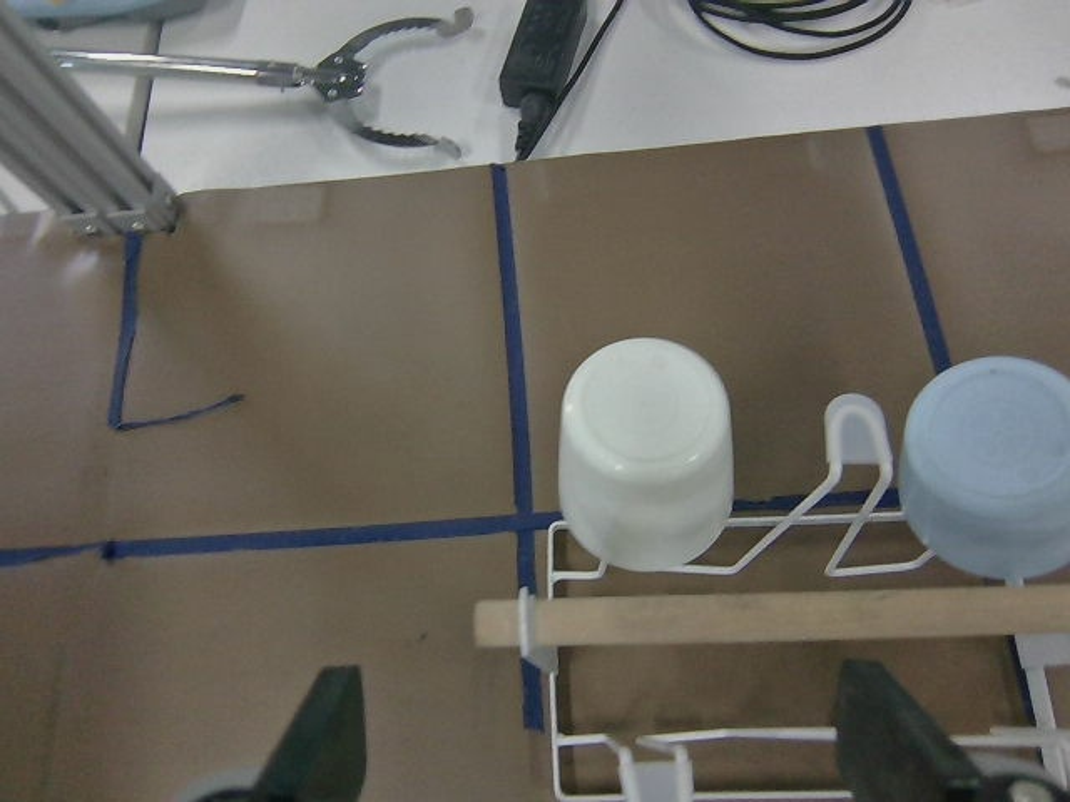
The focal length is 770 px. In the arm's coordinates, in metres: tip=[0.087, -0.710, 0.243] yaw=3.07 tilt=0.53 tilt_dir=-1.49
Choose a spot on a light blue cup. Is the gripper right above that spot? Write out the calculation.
Light blue cup: pixel (987, 441)
Going straight down, the gripper lands at: (614, 726)
Gap right in the image ≈ 0.135 m
Gap up in the image ≈ 0.081 m
Image right, in the arm's axes = (cos(yaw), sin(yaw)) = (cos(3.07), sin(3.07)) = (-0.997, 0.072)
Image up, in the arm's axes = (-sin(yaw), cos(yaw)) = (-0.072, -0.997)
Move = gap right × image right + gap up × image up = 0.135 × (-0.997, 0.072) + 0.081 × (-0.072, -0.997) = (-0.140, -0.071) m
Goal = tip + move = (0.087, -0.710) + (-0.140, -0.071) = (-0.053, -0.781) m
Length of the move = √((-0.140)² + (-0.071)²) = 0.157 m
Lined up (within 0.02 m)? 0.157 ≥ 0.02, so no
